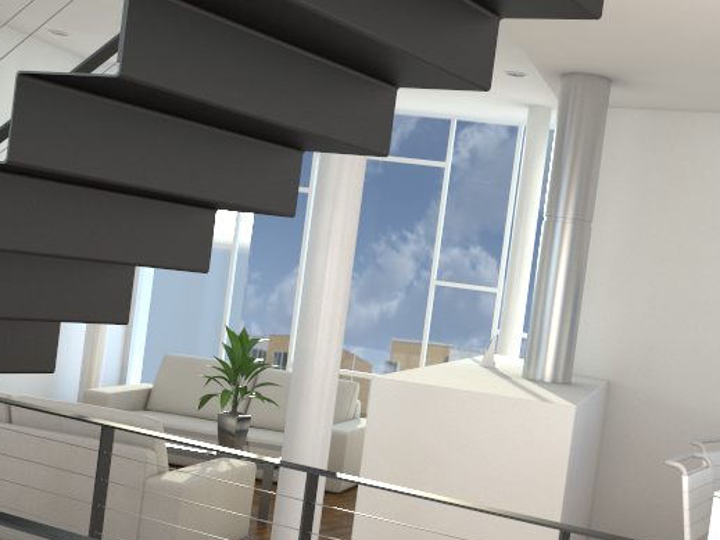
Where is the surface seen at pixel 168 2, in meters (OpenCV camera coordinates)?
(-0.34, -0.48, 2.23)

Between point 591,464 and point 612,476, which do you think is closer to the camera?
point 591,464

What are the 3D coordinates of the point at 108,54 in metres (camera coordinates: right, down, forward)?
(-0.68, -0.58, 3.40)

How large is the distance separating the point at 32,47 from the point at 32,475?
152 inches

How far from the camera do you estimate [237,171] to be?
9.35 feet

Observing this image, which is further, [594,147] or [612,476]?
[612,476]

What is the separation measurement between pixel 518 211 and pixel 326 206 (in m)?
4.12

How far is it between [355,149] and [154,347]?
6947 mm

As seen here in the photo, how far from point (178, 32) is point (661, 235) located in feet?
13.6

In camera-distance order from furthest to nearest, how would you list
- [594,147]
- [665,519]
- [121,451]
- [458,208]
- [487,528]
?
[458,208], [665,519], [594,147], [121,451], [487,528]

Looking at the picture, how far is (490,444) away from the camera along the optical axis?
4.36 m

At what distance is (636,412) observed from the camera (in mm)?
5990

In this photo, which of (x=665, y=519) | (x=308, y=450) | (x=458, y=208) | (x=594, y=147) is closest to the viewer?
(x=308, y=450)

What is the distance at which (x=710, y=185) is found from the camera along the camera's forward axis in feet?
19.3

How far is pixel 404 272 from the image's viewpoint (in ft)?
29.7

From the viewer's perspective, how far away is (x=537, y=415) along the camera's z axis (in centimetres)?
433

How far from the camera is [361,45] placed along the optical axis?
96.5 inches

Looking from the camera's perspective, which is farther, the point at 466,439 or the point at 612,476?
the point at 612,476

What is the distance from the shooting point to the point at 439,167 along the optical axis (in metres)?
9.01

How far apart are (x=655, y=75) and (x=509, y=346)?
2.91m

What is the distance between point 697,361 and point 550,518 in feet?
6.15

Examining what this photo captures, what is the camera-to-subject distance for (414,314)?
902 centimetres

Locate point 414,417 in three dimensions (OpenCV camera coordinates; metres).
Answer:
(0.20, 0.53, 4.44)
